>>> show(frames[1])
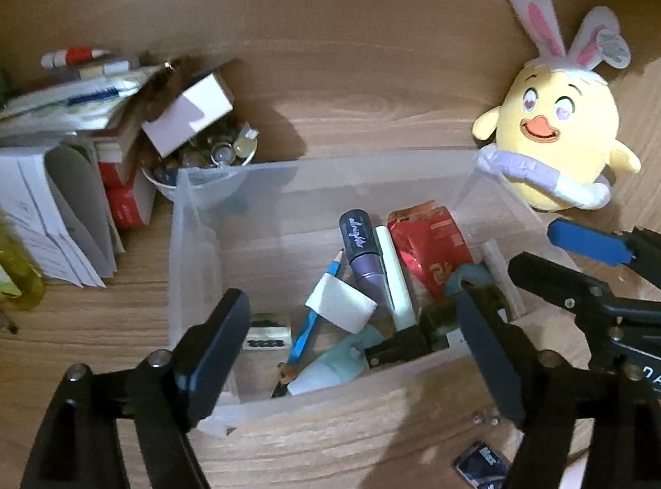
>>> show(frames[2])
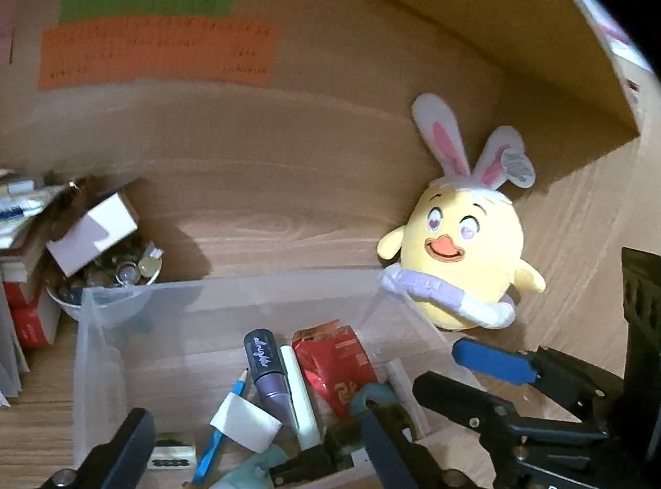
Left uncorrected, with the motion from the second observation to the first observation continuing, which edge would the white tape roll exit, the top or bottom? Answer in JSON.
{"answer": "top"}

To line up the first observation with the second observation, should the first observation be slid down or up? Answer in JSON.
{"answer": "down"}

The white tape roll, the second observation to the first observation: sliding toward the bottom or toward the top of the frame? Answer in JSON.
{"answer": "toward the top"}

